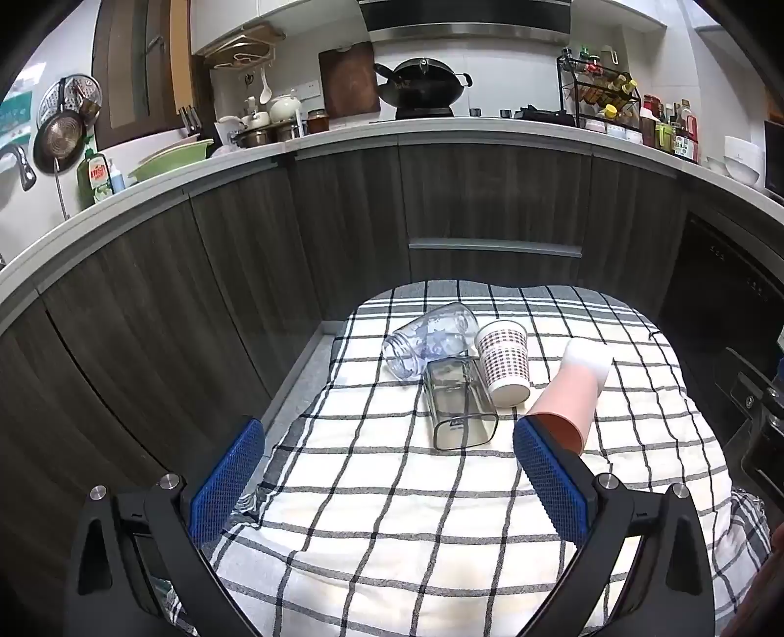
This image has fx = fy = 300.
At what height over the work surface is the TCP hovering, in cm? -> The drop is 18.2 centimetres.
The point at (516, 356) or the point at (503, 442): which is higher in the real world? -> It's the point at (516, 356).
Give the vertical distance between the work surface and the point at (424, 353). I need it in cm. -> Its height is 3.7 centimetres.
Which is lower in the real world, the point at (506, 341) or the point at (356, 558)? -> It's the point at (356, 558).
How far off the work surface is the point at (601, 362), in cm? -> Its height is 5.9 centimetres.
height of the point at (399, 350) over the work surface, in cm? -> It's 4.4 centimetres up.
